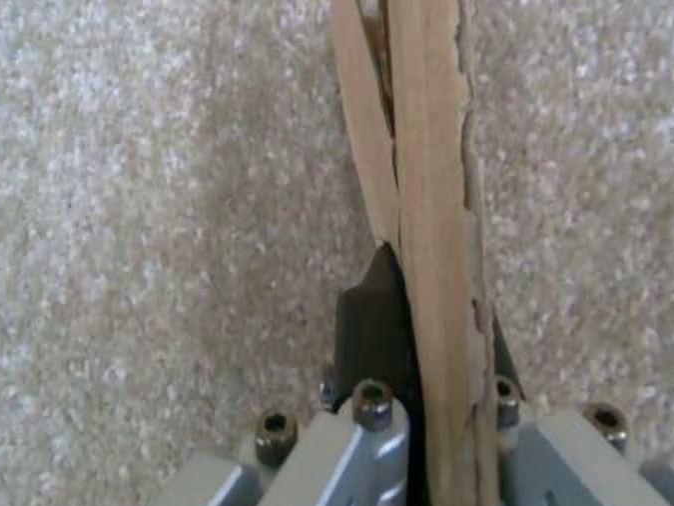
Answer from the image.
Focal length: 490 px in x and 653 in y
- depth difference (the spot at pixel (150, 59) farther than the spot at pixel (542, 470)): 13 centimeters
- the spot at pixel (153, 94) depth: 22 centimeters
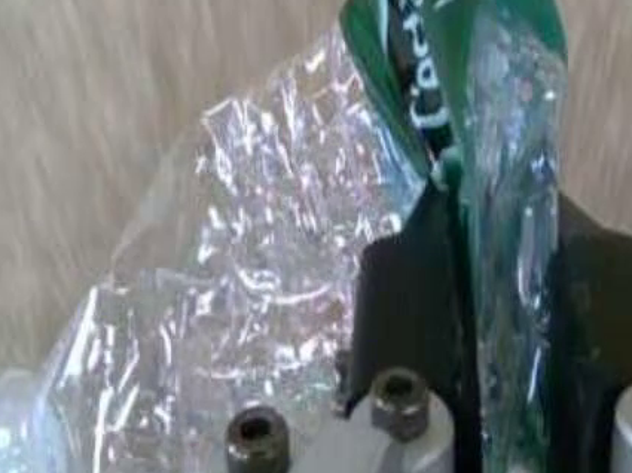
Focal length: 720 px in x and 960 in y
- depth difference (the spot at pixel (269, 238) farther than the spot at pixel (519, 57)): 4 centimeters
- the spot at pixel (247, 360) depth: 16 centimeters
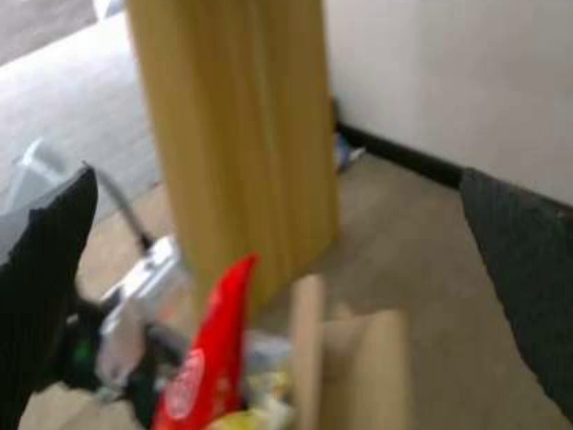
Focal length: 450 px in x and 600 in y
- depth difference (the spot at pixel (434, 134) farther than the spot at pixel (571, 189)): 21 centimeters
- the spot at pixel (187, 412) depth: 28 centimeters
